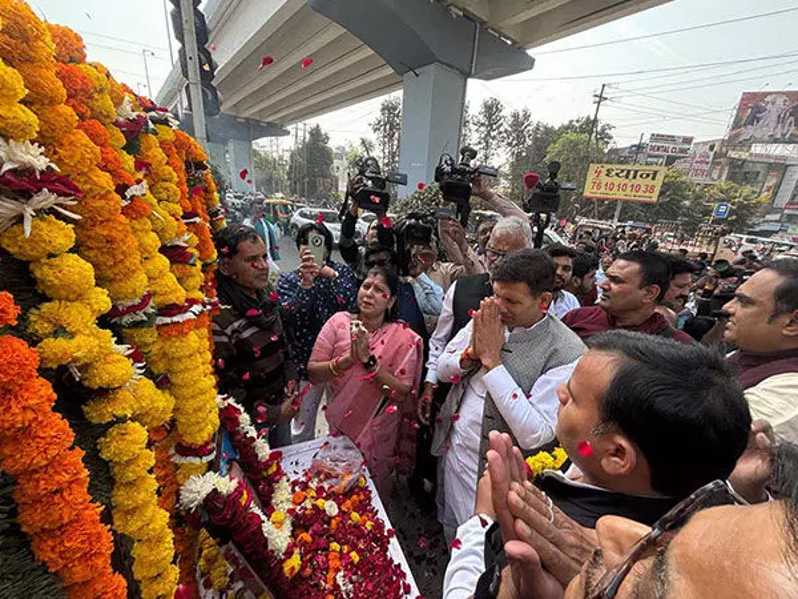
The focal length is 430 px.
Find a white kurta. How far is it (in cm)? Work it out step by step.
Location: (470, 417)
Endpoints: (446, 531), (510, 334)
Apparent span = sqrt((510 - 446)**2 + (531 - 334)**2) = 207 px
Actual span ~ 100.7 cm
Distance from the camera = focal length * actual span / apparent span = 430 * 100.7 / 207 = 209.2 cm
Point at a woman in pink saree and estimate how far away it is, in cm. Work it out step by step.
Location: (371, 378)
Endpoints: (369, 272), (385, 498)
Apparent span = sqrt((385 - 369)**2 + (498 - 272)**2) = 227 px
Actual span ~ 129.5 cm
Distance from the camera = focal length * actual span / apparent span = 430 * 129.5 / 227 = 245.3 cm
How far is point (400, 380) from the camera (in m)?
2.422
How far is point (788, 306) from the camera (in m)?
1.905
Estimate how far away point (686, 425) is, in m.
1.153
